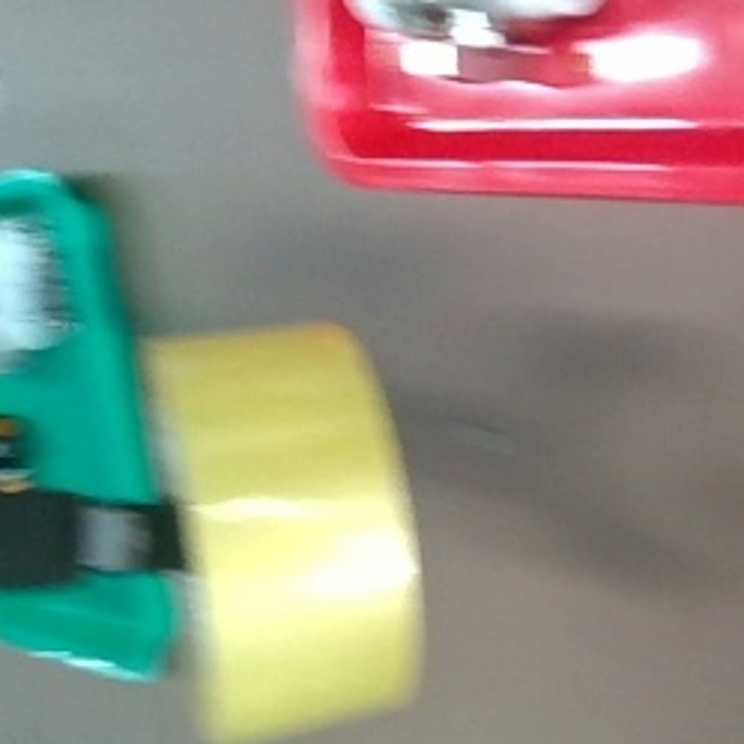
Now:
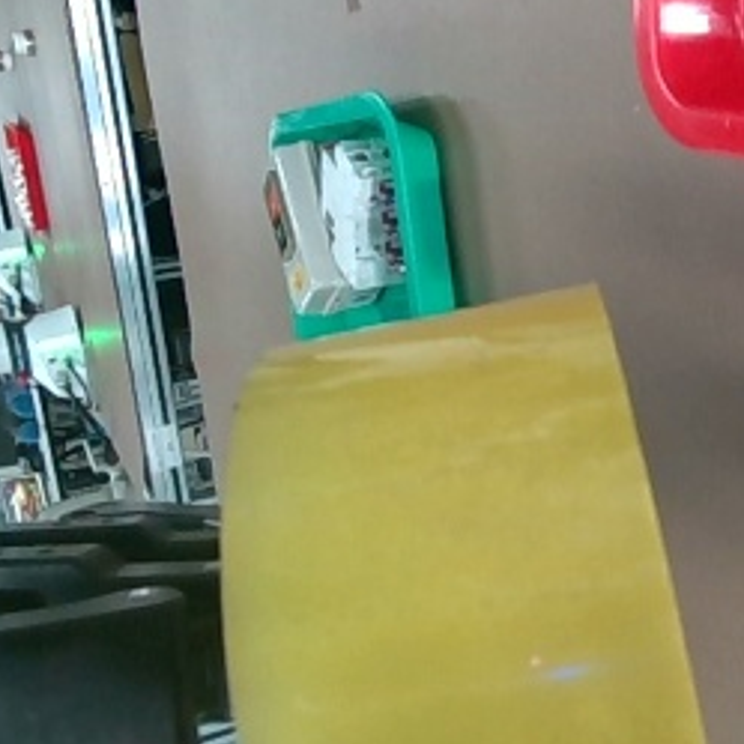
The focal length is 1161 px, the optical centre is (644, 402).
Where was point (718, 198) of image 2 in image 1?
[375, 231]
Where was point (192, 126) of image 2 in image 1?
out of view
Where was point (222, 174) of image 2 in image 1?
out of view
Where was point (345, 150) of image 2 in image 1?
out of view
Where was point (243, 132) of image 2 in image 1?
out of view
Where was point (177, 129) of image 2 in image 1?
out of view
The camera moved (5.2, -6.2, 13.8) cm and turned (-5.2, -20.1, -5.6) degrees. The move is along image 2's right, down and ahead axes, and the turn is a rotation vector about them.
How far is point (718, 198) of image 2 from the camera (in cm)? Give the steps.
In image 1: (375, 231)
Lens distortion: small
With the camera's turn undone = (375, 231) rotated by (5.2, 20.1, 5.6) degrees = (809, 119)
Parallax in x = 809 - 718 = 91 px
Pixels from centre = 809 - 644 = 165 px
Depth = (focal length · move right - pixels from centre · move ahead) / parallax = (1161 · 5.2 - 165 · 13.8) / 91 = (6037.2 - 2277) / 91 = 3760.2 / 91 = 41.3 cm
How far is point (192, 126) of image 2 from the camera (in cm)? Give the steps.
In image 1: out of view, so can't triangulate
Depth by eye ≈ 114.5 cm
